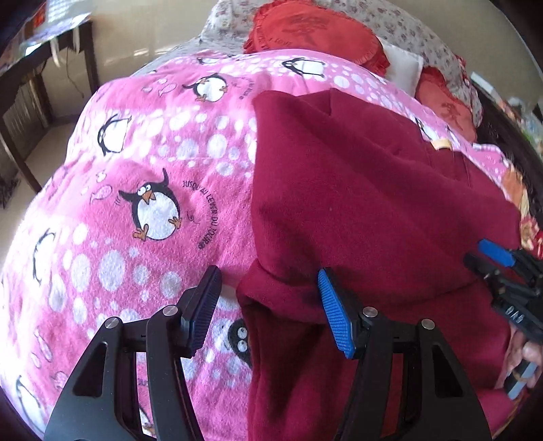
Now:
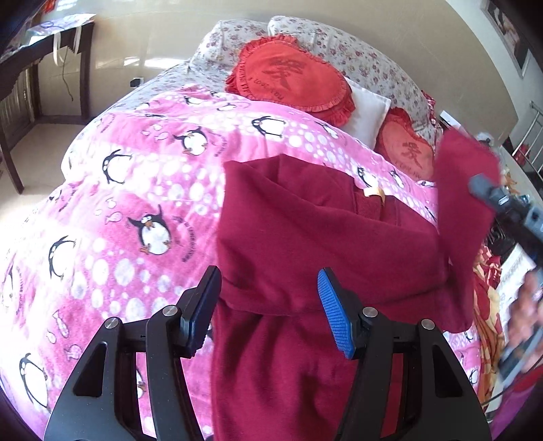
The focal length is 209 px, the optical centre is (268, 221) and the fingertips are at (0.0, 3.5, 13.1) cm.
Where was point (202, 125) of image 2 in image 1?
[219, 72]
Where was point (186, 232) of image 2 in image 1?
[203, 202]
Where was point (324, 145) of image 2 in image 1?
[375, 89]
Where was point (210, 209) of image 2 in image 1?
[238, 167]
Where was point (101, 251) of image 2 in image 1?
[82, 242]
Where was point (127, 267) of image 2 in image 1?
[115, 263]
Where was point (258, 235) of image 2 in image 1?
[318, 196]
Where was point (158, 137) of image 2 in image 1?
[163, 91]
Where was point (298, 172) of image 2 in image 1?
[358, 113]
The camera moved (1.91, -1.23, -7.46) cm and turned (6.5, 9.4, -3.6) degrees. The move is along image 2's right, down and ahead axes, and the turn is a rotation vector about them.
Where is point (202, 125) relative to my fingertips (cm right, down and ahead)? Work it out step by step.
Match in image 1: (219, 72)
Lens distortion: too large to triangulate
Estimated depth ≈ 28.0 cm
Right of the camera ≈ -10.0 cm
Down from the camera ≈ -14.6 cm
From the fingertips = (right, down, depth) - fingertips = (-10.0, -14.6, 28.0) - (0.0, 3.5, 13.1) = (-10.0, -18.1, 14.9) cm
Between the fingers? no
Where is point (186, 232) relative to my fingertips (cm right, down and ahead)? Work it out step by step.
Match in image 1: (203, 202)
Lens distortion: too large to triangulate
Estimated depth ≈ 20.4 cm
Right of the camera ≈ -8.5 cm
Down from the camera ≈ 1.1 cm
From the fingertips = (right, down, depth) - fingertips = (-8.5, 1.1, 20.4) - (0.0, 3.5, 13.1) = (-8.5, -2.4, 7.3) cm
Between the fingers? no
